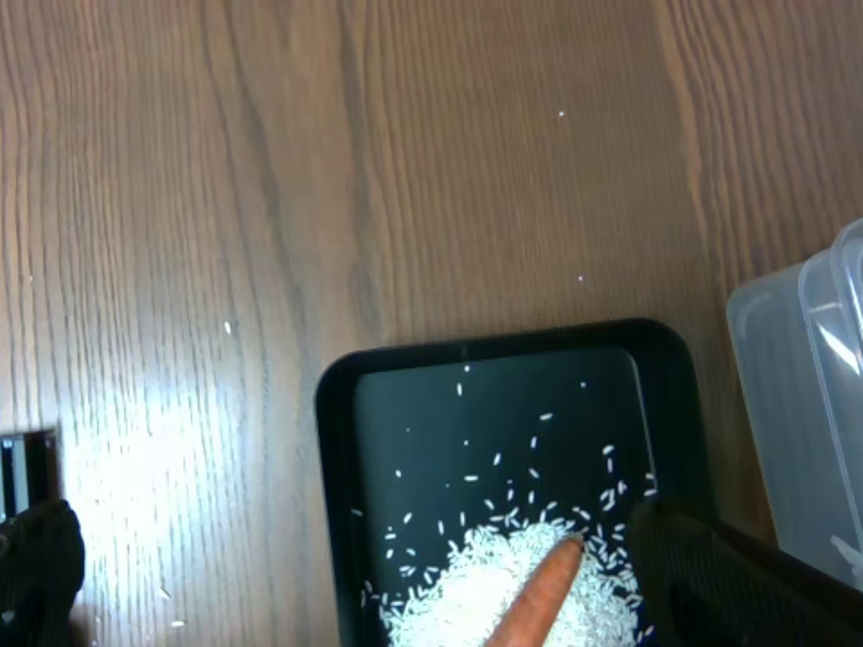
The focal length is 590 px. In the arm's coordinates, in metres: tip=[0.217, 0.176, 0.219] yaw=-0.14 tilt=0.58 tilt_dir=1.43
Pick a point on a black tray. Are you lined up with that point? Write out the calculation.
Black tray: at (604, 374)
Spot straight below the gripper: (351, 438)
Gap right in the image ≈ 0.139 m
Gap up in the image ≈ 0.036 m
Image right, in the arm's axes = (cos(yaw), sin(yaw)) = (cos(-0.14), sin(-0.14)) = (0.990, -0.140)
Image up, in the arm's axes = (-sin(yaw), cos(yaw)) = (0.140, 0.990)
Move = gap right × image right + gap up × image up = 0.139 × (0.990, -0.140) + 0.036 × (0.140, 0.990) = (0.143, 0.016) m
Target = tip + move = (0.217, 0.176) + (0.143, 0.016) = (0.360, 0.192) m
Length of the move = √(0.143² + 0.016²) = 0.144 m
Lined up (within 0.02 m)? 0.144 ≥ 0.02, so no
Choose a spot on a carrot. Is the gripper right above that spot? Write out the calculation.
Carrot: at (529, 620)
Spot straight below the gripper: (351, 438)
Gap right in the image ≈ 0.089 m
Gap up in the image ≈ -0.087 m
Image right, in the arm's axes = (cos(yaw), sin(yaw)) = (cos(-0.14), sin(-0.14)) = (0.990, -0.140)
Image up, in the arm's axes = (-sin(yaw), cos(yaw)) = (0.140, 0.990)
Move = gap right × image right + gap up × image up = 0.089 × (0.990, -0.140) + (-0.087) × (0.140, 0.990) = (0.076, -0.099) m
Target = tip + move = (0.217, 0.176) + (0.076, -0.099) = (0.293, 0.077) m
Length of the move = √(0.076² + (-0.099)²) = 0.125 m
Lined up (within 0.02 m)? 0.125 ≥ 0.02, so no
